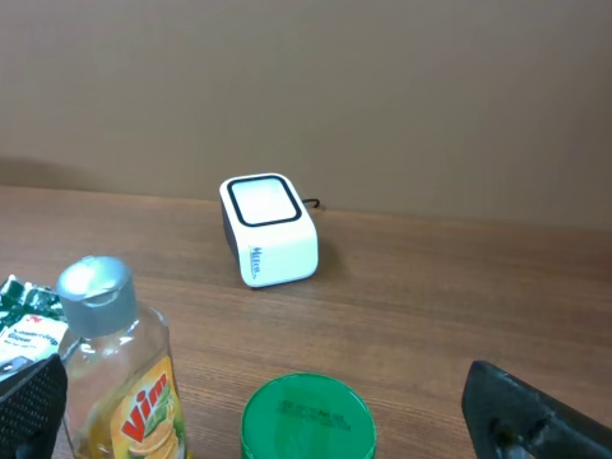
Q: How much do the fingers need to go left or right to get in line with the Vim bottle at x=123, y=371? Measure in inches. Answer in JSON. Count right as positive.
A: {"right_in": -2.5}
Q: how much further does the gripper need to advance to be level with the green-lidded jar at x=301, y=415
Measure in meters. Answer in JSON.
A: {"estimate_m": 0.077}
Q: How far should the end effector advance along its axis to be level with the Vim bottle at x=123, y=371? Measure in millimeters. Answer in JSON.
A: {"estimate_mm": 71}
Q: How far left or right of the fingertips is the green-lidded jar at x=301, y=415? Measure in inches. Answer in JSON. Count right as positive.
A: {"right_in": 0.7}
